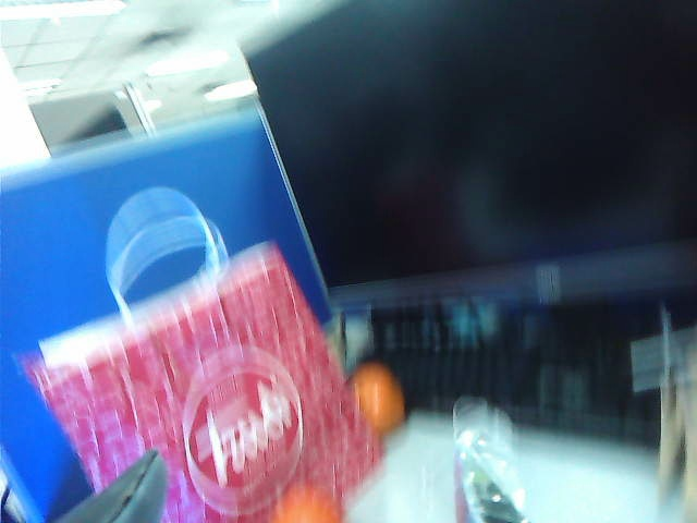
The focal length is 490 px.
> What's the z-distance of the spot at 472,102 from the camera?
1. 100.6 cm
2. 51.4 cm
2
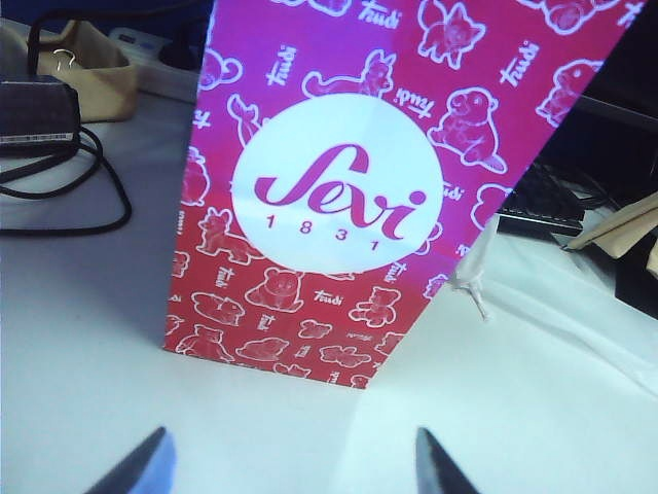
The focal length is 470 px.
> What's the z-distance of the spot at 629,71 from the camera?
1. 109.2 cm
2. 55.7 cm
2
